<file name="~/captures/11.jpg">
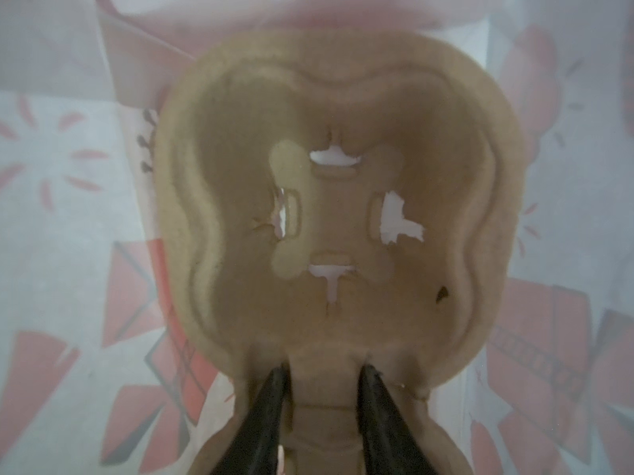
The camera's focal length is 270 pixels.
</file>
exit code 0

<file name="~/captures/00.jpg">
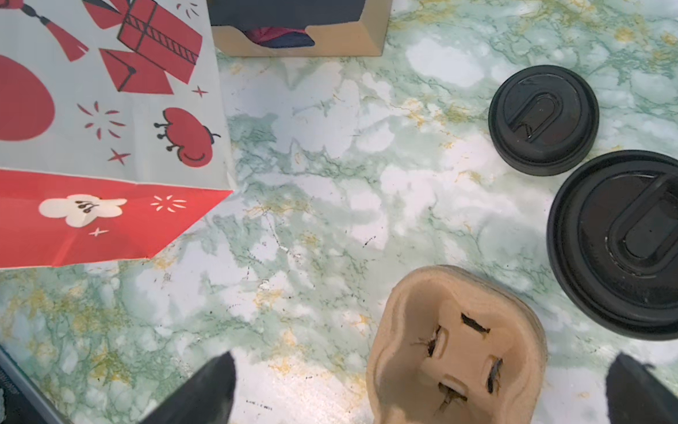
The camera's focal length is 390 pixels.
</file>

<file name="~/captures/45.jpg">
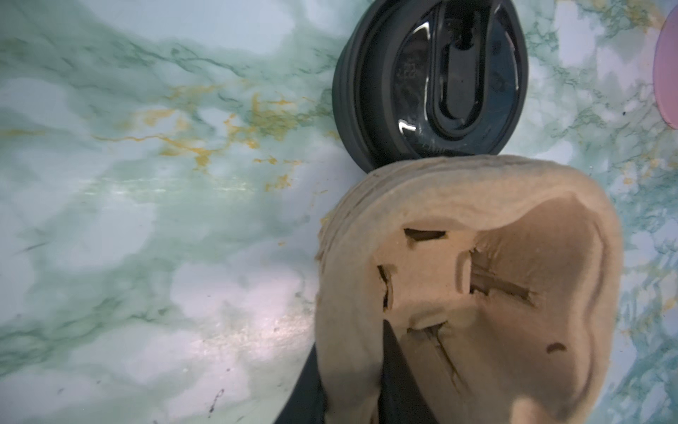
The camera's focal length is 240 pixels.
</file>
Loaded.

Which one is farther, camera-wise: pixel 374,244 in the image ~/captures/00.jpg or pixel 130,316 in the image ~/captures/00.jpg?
Pixel 130,316 in the image ~/captures/00.jpg.
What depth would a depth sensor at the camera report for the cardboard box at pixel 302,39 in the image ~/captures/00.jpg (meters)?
Approx. 0.394 metres.
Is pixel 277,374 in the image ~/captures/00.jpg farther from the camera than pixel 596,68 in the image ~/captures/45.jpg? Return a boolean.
True
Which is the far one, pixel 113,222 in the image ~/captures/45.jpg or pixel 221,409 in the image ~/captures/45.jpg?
Pixel 221,409 in the image ~/captures/45.jpg.
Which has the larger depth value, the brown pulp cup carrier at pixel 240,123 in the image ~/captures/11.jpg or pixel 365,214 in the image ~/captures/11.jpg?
Pixel 365,214 in the image ~/captures/11.jpg.
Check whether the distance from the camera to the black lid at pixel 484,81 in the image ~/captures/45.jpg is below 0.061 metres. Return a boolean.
False
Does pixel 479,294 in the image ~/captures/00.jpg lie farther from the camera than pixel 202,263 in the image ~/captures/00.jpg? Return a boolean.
False
